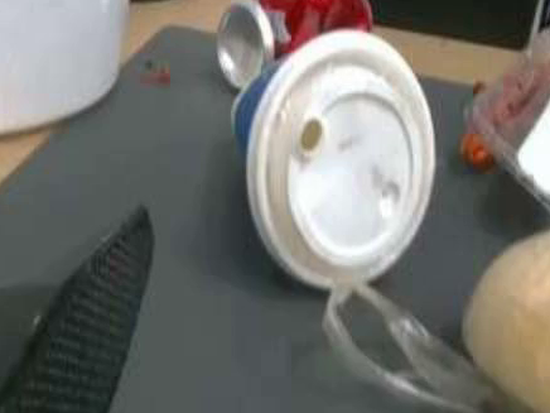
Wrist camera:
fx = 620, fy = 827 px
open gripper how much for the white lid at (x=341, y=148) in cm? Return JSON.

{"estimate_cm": 8.7}

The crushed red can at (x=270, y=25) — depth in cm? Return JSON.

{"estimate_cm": 44.1}

